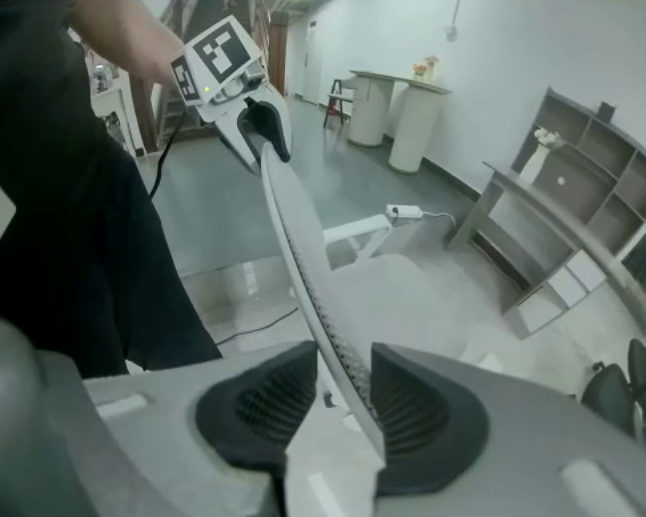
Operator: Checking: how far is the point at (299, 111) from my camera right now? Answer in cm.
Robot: 296.3 cm
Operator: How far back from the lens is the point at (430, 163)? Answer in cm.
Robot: 168.3 cm
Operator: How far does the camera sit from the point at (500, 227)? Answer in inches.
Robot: 44.5 in
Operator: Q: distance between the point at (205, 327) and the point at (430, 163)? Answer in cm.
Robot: 224.5 cm
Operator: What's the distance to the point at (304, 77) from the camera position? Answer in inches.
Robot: 146.4 in
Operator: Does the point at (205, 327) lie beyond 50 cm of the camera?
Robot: Yes
